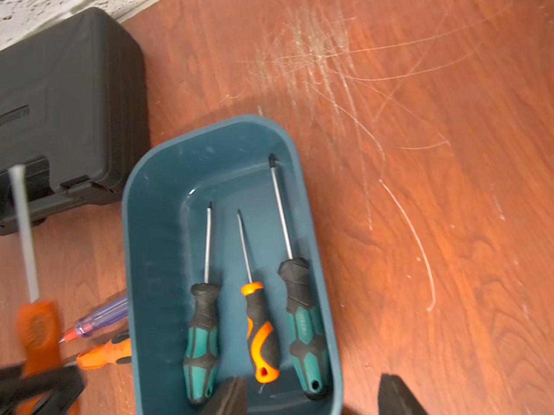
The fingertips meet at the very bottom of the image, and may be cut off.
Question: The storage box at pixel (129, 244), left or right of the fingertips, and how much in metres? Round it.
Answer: 0.16 meters to the left

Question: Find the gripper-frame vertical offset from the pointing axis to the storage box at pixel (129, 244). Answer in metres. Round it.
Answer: 0.03 meters down

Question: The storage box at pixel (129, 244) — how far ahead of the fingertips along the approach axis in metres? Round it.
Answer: 0.16 meters

